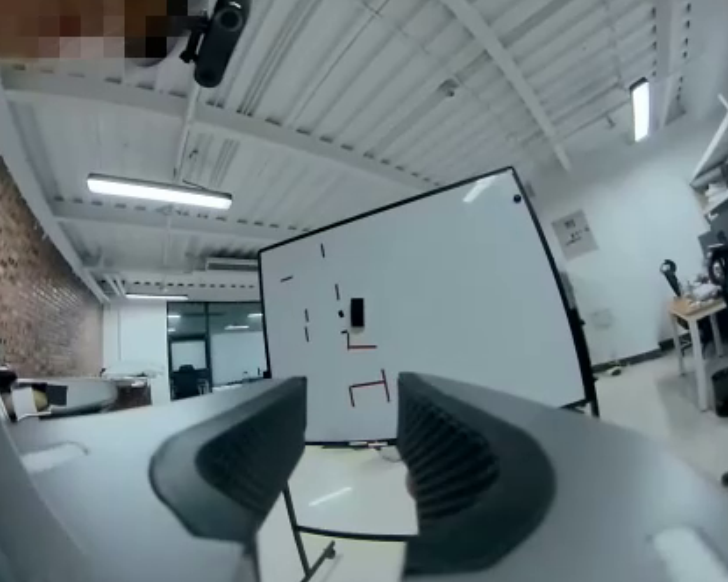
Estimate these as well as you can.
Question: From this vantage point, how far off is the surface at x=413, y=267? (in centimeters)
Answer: I'd estimate 97.4 cm.

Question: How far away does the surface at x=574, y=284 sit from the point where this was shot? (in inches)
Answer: Maybe 124.1 in.

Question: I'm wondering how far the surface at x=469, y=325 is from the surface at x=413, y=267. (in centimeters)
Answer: It comes to 28.6 cm.

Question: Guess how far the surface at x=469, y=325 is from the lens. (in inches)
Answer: Looks like 35.1 in.

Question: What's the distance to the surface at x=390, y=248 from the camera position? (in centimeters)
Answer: 101.1 cm or so.

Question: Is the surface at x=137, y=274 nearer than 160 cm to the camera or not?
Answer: no

